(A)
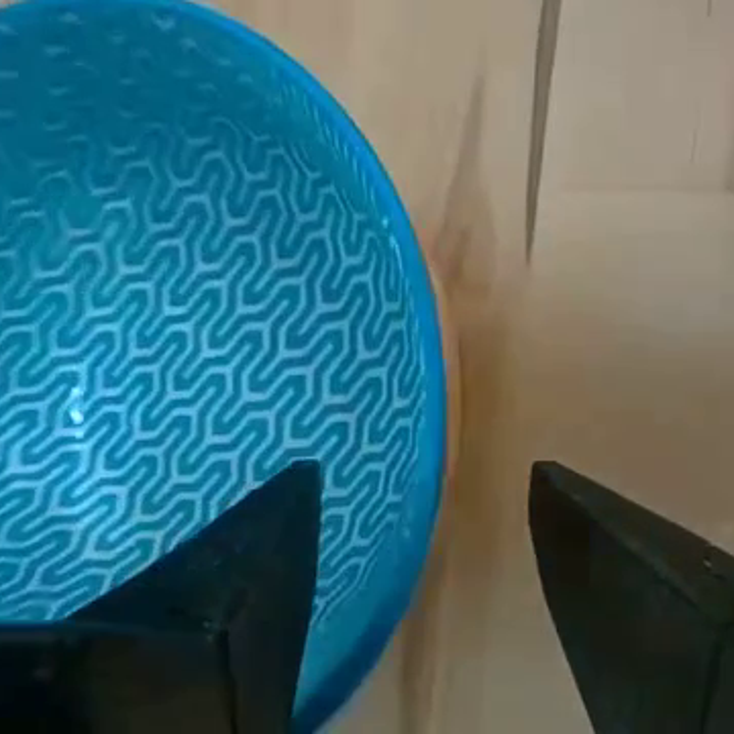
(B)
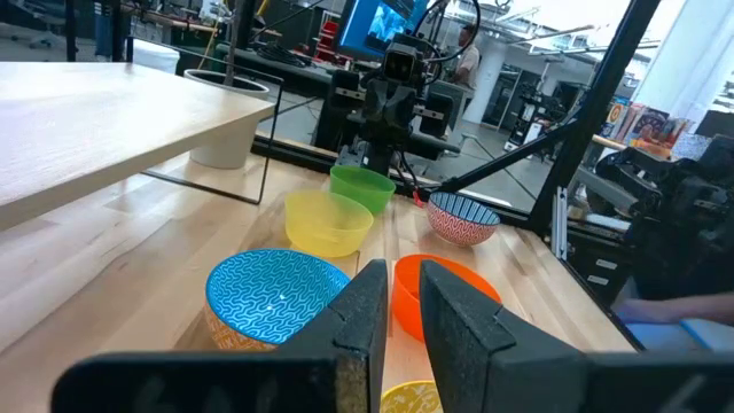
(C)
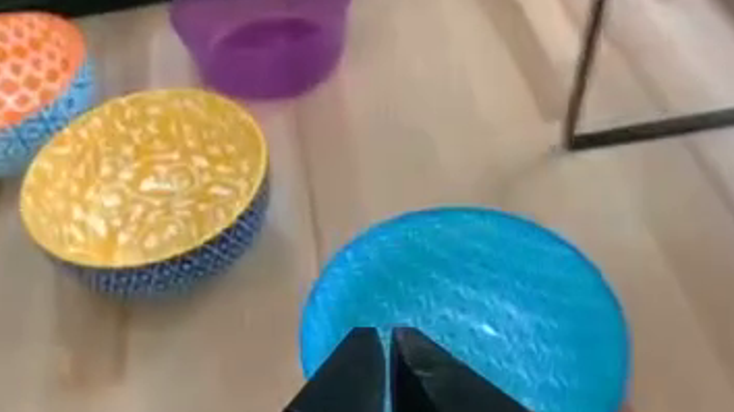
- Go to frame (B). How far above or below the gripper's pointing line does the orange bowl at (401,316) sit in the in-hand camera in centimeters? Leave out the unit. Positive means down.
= 17.8
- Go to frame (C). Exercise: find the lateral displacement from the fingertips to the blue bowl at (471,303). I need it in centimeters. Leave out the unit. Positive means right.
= 4.6
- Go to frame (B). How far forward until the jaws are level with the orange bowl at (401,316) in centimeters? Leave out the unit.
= 22.7
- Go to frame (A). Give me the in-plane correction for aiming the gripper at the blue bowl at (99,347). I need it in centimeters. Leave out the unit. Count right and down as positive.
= [-6.2, -1.7]
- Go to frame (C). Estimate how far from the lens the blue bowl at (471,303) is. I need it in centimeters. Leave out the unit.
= 27.2
